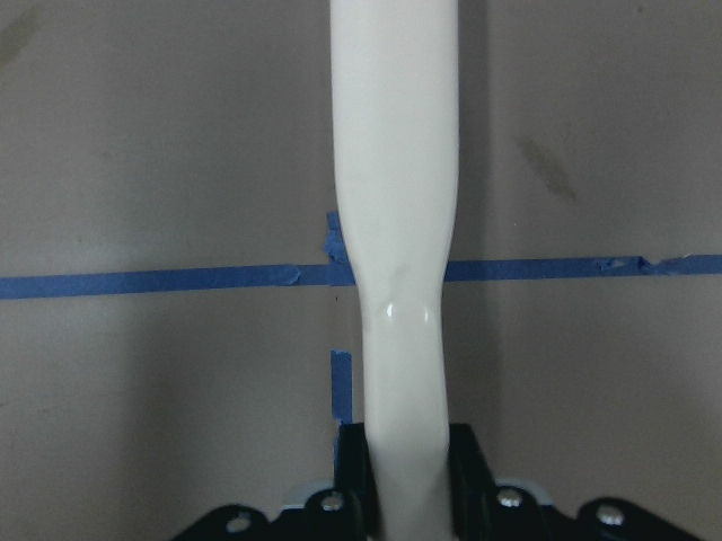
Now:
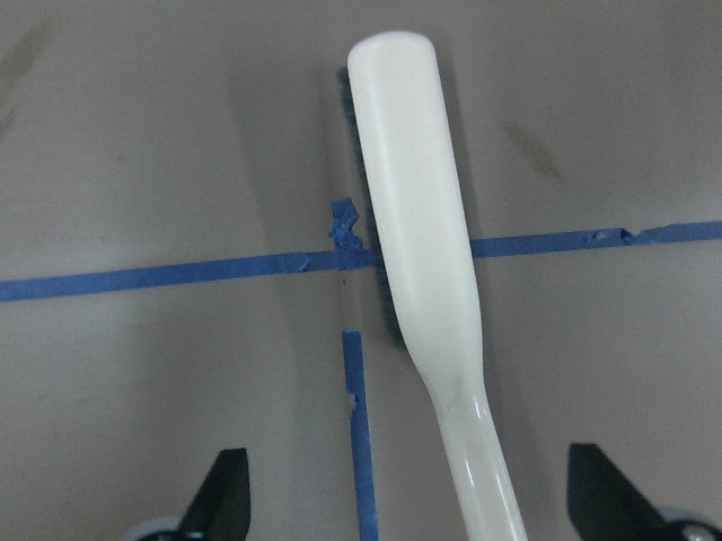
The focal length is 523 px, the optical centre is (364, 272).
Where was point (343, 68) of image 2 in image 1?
hidden
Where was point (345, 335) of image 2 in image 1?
[335, 355]
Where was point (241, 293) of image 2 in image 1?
[225, 305]
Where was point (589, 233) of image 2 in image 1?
[604, 260]
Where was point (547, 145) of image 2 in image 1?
[563, 163]
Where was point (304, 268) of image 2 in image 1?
[294, 282]
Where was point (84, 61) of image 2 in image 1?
[71, 49]
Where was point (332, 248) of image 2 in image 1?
[326, 262]
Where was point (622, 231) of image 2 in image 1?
[640, 260]
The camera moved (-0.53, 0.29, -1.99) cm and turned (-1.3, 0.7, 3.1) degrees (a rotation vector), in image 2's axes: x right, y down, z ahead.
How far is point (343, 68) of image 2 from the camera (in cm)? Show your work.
Match in image 1: hidden, so can't triangulate
Estimated depth: about 26.5 cm
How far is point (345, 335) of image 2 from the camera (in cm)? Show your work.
Match in image 1: (335, 355)
Lens distortion: small
With the camera's turn undone = (335, 355) rotated by (1.3, -0.7, -3.1) degrees = (333, 345)
Parallax in x = 333 - 345 = -12 px
Pixels from centre = 333 - 364 = -31 px
Depth = (focal length * move right - pixels from centre * move ahead) / parallax = (523 * (-0.53) - (-31) * (-1.99)) / (-12) = (-277.19 - 61.69) / (-12) = -338.88 / (-12) = 28.2 cm
